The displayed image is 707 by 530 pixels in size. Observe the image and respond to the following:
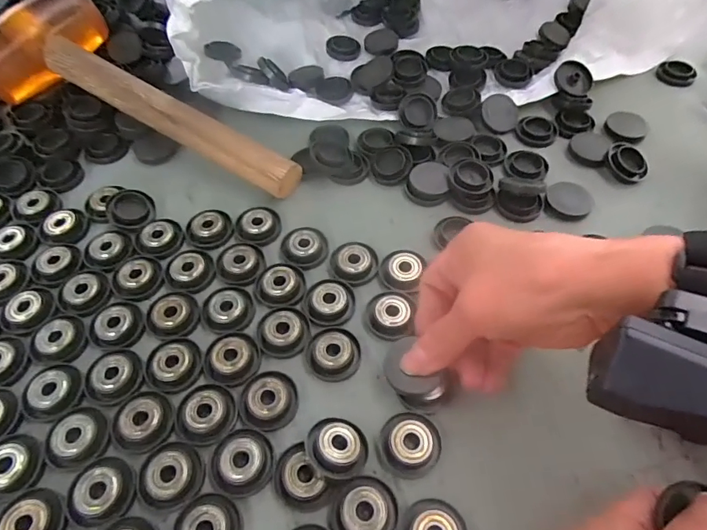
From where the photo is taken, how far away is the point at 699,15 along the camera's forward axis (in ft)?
1.360

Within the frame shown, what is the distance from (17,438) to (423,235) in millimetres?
269

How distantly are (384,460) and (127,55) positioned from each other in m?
0.415

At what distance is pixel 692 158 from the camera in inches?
14.47

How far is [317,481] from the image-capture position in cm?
23.2

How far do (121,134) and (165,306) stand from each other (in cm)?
17.8

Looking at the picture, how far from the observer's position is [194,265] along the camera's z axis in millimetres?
310

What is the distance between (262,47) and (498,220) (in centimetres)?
28.0

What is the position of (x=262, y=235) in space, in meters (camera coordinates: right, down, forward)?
(-0.065, -0.021, 0.328)

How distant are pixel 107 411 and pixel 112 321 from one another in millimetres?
56

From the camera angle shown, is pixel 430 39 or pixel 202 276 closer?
pixel 202 276

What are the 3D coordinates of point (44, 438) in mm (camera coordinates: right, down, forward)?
(-167, 94, 249)

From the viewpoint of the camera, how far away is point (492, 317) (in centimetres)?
21.7

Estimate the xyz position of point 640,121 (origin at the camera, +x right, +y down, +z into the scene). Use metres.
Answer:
(0.237, -0.119, 0.382)

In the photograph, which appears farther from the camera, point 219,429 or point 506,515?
point 219,429

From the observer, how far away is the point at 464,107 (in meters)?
0.390

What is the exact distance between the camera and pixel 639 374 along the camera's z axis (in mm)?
161

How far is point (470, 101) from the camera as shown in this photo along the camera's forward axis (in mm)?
392

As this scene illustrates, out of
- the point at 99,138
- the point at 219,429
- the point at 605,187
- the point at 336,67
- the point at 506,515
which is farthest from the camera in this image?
the point at 336,67

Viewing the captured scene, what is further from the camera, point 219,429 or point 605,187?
point 605,187

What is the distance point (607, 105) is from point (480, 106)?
10.9 cm

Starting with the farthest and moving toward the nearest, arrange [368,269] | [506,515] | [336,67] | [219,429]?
[336,67] > [368,269] > [219,429] > [506,515]

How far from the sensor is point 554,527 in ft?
0.731
